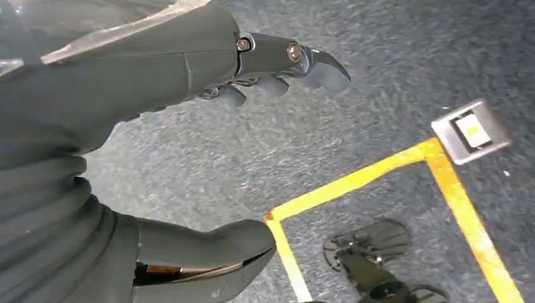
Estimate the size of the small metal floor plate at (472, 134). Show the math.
True span ≈ 12.3 cm
Opposite edges: (459, 108), (483, 155)
Apparent span = sqrt((483 - 459)^2 + (155 - 108)^2) = 53 px
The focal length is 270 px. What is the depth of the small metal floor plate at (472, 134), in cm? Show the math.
Distance from the camera = focal length * true span / apparent span = 270 * 12.3 / 53 = 62.7 cm
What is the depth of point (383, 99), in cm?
71.4
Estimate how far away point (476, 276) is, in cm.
64.5
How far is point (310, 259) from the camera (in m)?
0.84
